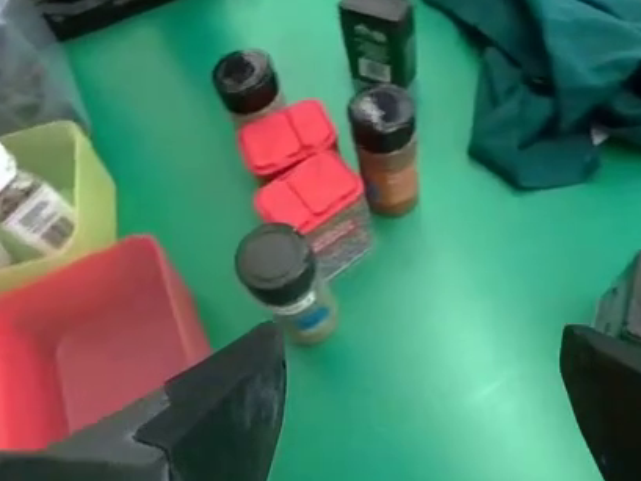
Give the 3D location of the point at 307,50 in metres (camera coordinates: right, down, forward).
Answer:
(-0.011, -0.191, 0.523)

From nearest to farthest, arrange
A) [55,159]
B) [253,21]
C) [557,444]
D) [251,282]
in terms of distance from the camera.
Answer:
[251,282] < [557,444] < [55,159] < [253,21]

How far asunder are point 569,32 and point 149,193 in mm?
376

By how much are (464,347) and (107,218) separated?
30.9 cm

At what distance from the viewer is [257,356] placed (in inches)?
3.49

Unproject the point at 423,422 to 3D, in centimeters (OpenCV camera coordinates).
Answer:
(7.0, 12.3, 33.4)

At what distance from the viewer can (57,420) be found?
0.372m

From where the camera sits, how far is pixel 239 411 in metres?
0.080

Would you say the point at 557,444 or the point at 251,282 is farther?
the point at 557,444

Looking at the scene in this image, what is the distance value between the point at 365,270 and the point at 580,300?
16.2 cm

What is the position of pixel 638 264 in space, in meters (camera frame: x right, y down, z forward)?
(0.183, 0.013, 0.272)

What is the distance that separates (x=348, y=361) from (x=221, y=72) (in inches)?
8.82

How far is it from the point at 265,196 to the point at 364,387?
0.149m

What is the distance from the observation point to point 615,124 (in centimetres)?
37.7

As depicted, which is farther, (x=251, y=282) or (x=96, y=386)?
(x=96, y=386)

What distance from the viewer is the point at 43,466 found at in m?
0.042

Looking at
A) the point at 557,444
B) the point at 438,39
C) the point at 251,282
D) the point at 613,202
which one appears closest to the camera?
the point at 251,282

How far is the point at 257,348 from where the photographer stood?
92 mm

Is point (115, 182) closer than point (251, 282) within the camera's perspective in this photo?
No

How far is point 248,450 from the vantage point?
0.085 meters

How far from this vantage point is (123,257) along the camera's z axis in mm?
377

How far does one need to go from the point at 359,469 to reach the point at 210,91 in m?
0.378

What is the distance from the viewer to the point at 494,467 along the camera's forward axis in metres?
0.312
